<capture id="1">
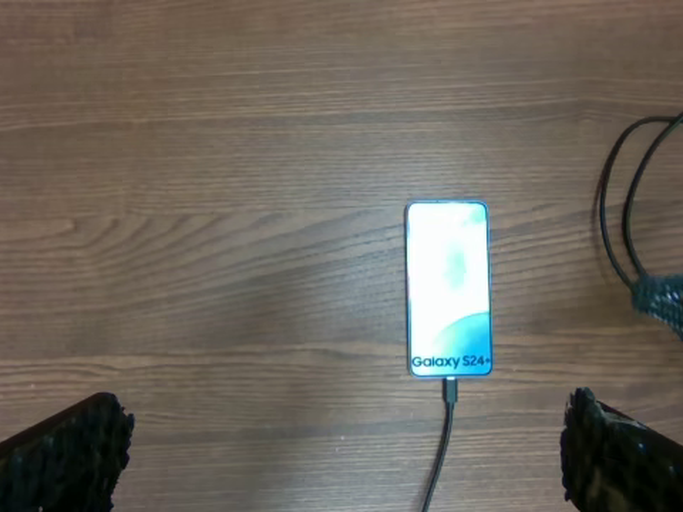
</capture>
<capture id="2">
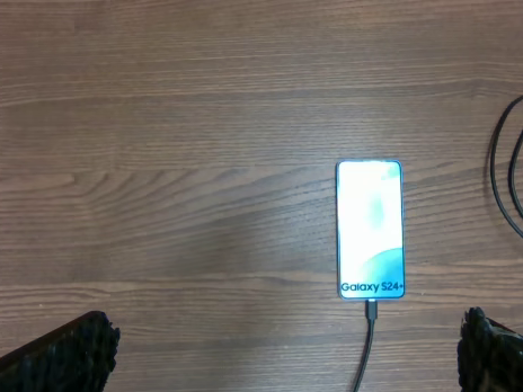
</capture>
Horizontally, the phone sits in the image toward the right.
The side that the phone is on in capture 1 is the right.
